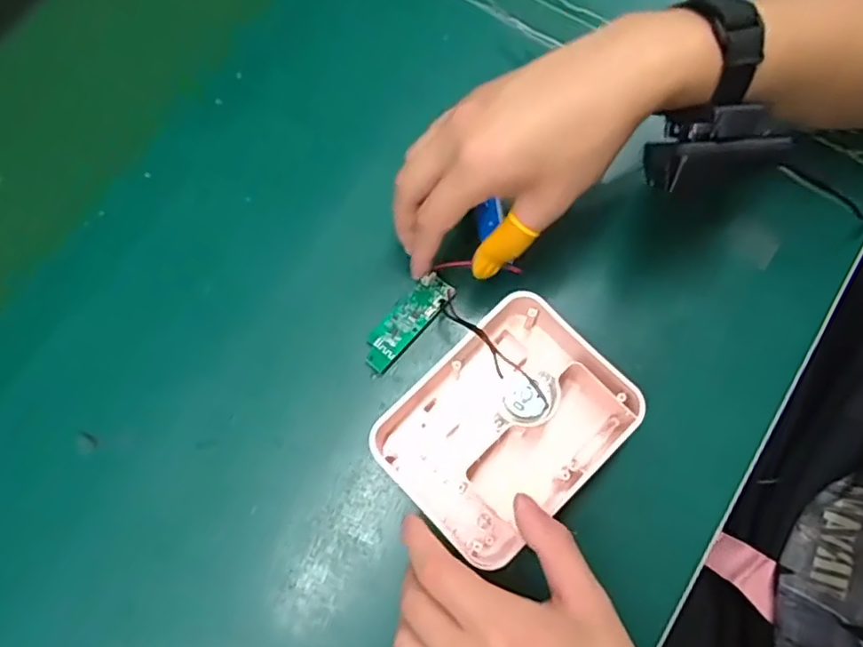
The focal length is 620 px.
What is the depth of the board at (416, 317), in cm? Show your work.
Opposite edges: (445, 281), (367, 365)
Physical size ≈ 7.1 cm
Size in the image = √((445 - 367)² + (365 - 281)²) = 115 px
Distance from the camera = focal length × physical size / size in the image = 620 × 7.1 / 115 = 38.3 cm
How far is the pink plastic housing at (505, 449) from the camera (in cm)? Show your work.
Opposite edges: (422, 512), (590, 344)
Physical size ≈ 13.5 cm
Size in the image = √((590 - 422)² + (512 - 344)²) = 238 px
Distance from the camera = focal length × physical size / size in the image = 620 × 13.5 / 238 = 35.2 cm
